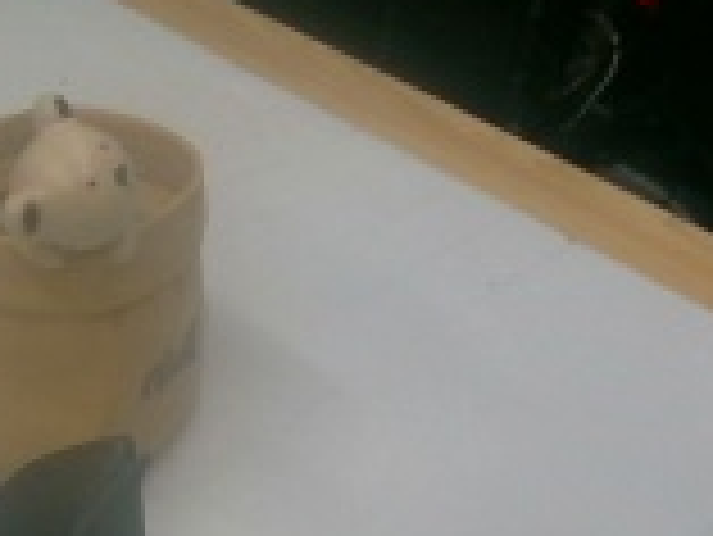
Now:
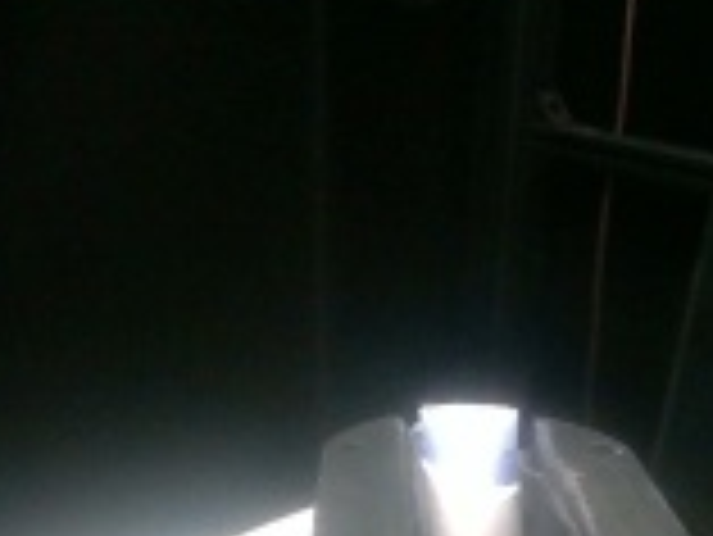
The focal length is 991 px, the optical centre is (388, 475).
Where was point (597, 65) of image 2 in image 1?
out of view
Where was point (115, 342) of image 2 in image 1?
out of view
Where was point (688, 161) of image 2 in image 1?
out of view
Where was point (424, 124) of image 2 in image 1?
out of view
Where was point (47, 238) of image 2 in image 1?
out of view
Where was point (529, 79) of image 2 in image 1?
out of view
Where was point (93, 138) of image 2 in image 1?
out of view
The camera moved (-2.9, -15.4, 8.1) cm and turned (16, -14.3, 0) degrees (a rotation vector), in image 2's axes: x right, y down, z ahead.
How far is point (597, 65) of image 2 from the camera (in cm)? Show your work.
In image 1: out of view, so can't triangulate
Depth by eye ≈ 126.6 cm
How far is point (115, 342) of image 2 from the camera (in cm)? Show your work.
In image 1: out of view, so can't triangulate
Depth by eye ≈ 111.1 cm
